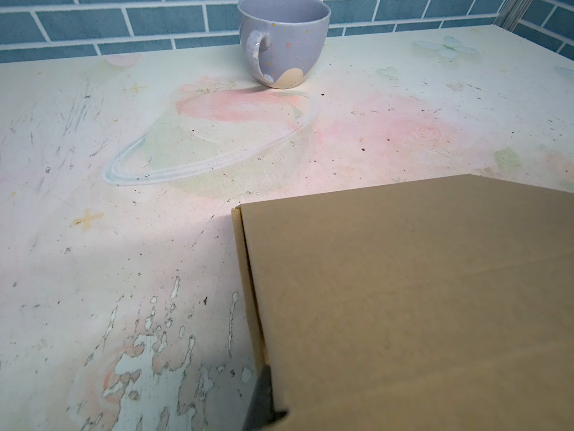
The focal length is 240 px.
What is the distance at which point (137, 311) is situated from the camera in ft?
0.529

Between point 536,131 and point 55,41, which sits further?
point 55,41

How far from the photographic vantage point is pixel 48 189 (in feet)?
0.723

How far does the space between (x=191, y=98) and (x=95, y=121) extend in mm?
118

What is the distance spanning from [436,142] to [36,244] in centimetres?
42.6

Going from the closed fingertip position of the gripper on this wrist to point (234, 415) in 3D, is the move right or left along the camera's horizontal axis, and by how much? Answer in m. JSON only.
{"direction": "left", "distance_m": 0.024}

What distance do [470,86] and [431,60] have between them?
9.1cm

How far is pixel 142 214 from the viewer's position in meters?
0.212

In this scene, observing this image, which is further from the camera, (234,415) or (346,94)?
(346,94)

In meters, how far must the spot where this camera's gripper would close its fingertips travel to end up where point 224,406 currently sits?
0.072

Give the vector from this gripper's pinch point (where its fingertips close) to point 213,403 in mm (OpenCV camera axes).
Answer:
(-37, 47, 45)

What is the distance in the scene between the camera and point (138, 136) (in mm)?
278

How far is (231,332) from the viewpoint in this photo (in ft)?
0.521

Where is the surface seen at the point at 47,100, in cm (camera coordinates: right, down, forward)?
(-31.3, -14.0, 30.8)

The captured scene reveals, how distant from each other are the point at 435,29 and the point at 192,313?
72.0 centimetres

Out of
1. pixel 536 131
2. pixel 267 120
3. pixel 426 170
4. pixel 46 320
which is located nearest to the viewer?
pixel 46 320

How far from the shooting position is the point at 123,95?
329 mm

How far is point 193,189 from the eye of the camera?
236 millimetres

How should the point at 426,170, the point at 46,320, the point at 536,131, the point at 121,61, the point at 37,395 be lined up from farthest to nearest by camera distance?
the point at 121,61
the point at 536,131
the point at 426,170
the point at 46,320
the point at 37,395

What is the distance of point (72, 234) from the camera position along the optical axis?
194 millimetres

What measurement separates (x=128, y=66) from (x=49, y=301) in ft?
1.172

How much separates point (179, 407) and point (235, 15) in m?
0.551

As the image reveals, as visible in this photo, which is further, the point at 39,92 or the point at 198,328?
the point at 39,92

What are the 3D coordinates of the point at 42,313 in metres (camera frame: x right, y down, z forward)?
(-0.172, 0.063, 0.154)

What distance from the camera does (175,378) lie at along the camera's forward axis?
0.139 metres

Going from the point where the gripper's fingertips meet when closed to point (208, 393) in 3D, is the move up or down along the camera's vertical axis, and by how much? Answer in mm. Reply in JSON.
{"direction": "down", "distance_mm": 43}

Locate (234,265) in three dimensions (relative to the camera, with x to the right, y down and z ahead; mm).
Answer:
(-43, 38, 190)
